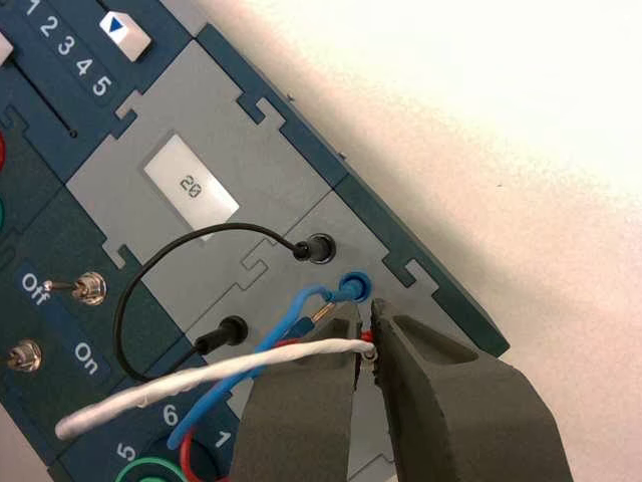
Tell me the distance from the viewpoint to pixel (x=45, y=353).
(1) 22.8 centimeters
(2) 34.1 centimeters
1
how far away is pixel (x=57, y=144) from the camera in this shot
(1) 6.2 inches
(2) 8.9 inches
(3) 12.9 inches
2
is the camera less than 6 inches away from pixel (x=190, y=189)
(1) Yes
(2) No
2
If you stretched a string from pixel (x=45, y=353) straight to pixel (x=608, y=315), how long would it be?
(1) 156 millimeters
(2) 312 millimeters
2
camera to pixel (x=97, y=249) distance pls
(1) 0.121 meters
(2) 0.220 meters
2
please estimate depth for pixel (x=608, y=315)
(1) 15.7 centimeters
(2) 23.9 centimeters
2
